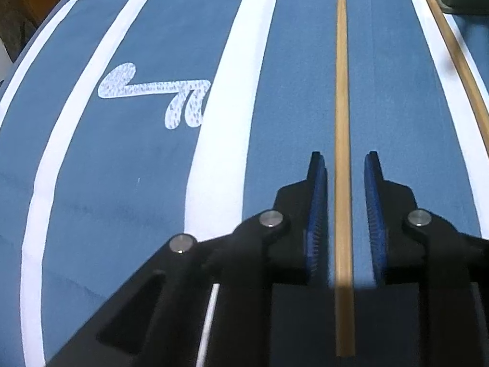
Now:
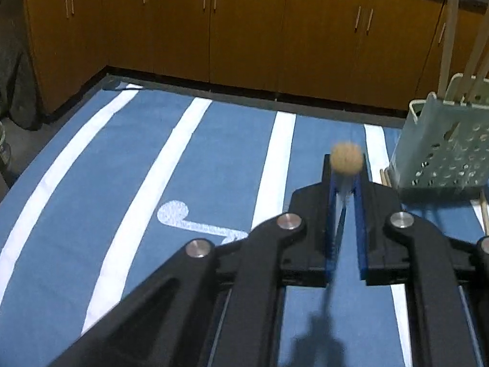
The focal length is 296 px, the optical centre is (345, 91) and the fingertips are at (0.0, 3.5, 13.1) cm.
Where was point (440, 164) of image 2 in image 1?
out of view
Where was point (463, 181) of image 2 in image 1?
out of view
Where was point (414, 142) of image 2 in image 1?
out of view
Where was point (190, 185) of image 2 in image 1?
[143, 41]
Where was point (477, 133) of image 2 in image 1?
out of view
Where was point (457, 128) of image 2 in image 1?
out of view
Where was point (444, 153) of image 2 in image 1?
out of view
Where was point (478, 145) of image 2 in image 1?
out of view
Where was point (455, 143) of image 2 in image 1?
out of view
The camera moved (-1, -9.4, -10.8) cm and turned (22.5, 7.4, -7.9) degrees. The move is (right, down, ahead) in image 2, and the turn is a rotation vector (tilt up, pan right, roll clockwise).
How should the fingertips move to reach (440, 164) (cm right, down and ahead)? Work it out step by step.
Same point in image 1: out of view, so can't triangulate
Estimated depth ~ 30.7 cm
Right of the camera ~ 10.5 cm
Down from the camera ~ 8.1 cm
From the fingertips = (right, down, depth) - fingertips = (10.5, 8.1, 30.7) - (0.0, 3.5, 13.1) = (10.5, 4.6, 17.6) cm
Would the fingertips close on that exact spot? no
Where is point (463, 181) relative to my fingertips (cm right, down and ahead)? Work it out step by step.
Same point in image 1: out of view, so can't triangulate
Estimated depth ~ 33.0 cm
Right of the camera ~ 14.5 cm
Down from the camera ~ 11.1 cm
From the fingertips = (right, down, depth) - fingertips = (14.5, 11.1, 33.0) - (0.0, 3.5, 13.1) = (14.5, 7.6, 19.9) cm
Would the fingertips close on that exact spot? no
